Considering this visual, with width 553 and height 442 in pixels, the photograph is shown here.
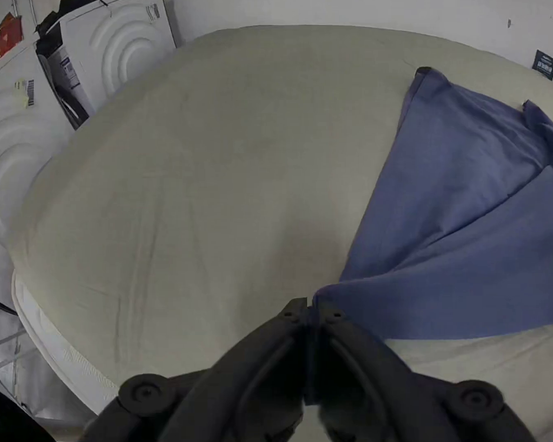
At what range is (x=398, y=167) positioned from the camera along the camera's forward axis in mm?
199

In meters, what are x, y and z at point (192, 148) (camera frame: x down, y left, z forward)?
(-0.087, 0.105, 0.268)

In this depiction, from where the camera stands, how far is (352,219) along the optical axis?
180mm

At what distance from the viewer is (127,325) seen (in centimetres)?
16.2

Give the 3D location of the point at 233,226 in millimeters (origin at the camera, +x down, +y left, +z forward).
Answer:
(5, 36, 196)

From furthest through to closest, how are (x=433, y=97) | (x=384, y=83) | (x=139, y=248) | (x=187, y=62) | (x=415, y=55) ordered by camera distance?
1. (x=187, y=62)
2. (x=415, y=55)
3. (x=384, y=83)
4. (x=433, y=97)
5. (x=139, y=248)

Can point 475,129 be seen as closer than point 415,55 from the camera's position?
Yes

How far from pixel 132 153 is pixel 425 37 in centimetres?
100.7

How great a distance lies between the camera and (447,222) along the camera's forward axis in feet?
0.520

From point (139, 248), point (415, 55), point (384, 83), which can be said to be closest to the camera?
point (139, 248)

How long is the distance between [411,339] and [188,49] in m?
0.975

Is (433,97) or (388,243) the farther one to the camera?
(433,97)

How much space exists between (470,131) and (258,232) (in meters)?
0.288

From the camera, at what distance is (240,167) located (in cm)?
23.3

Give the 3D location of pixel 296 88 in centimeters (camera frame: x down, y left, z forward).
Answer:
(-20.4, -2.5, 31.8)

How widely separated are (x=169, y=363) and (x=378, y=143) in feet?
0.921

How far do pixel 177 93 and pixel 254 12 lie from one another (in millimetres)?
762

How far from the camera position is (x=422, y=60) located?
373 mm

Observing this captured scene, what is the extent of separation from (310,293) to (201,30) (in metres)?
1.279

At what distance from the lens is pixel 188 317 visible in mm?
160

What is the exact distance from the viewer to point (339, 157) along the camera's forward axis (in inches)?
8.63

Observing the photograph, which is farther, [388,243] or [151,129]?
[151,129]

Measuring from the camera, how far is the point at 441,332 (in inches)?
4.77
